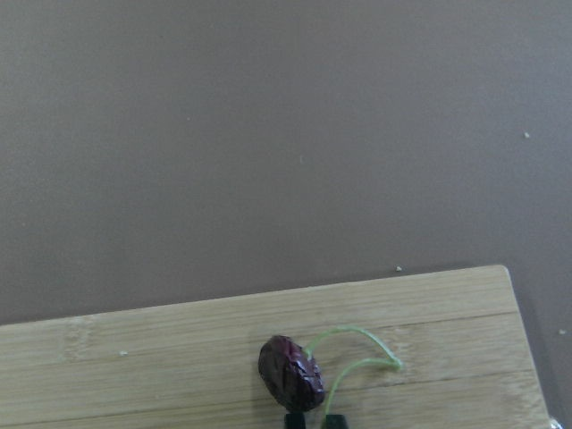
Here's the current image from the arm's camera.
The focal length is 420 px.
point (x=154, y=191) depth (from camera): 8.8 in.
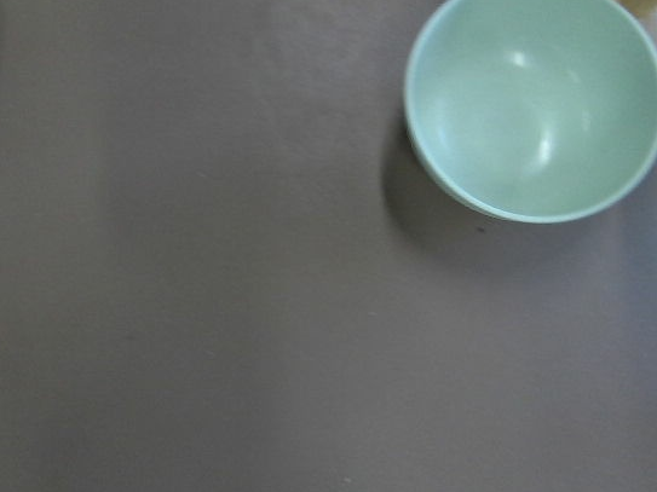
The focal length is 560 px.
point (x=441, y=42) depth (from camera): 11.6 in.
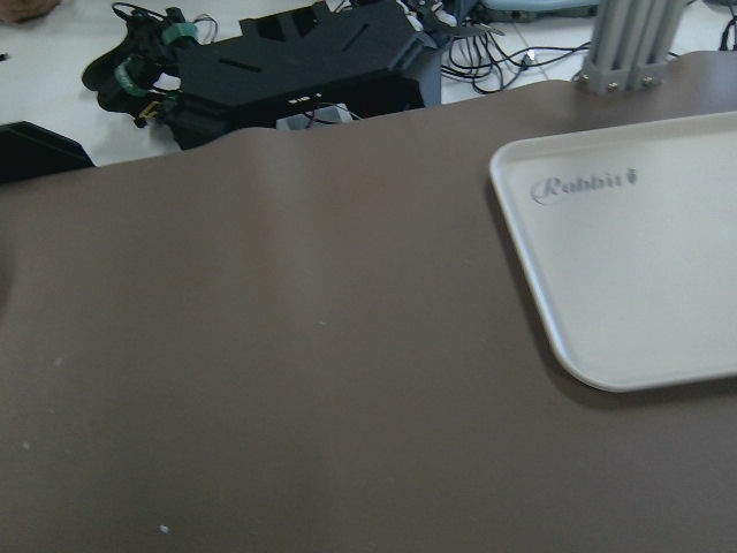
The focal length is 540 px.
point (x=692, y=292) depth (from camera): 14.2 in.
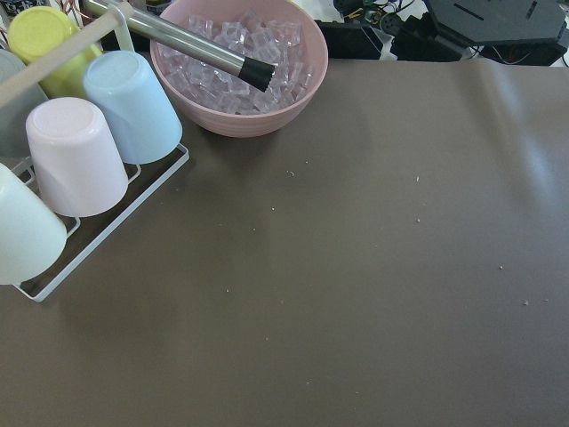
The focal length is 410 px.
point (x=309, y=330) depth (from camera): 17.5 in.
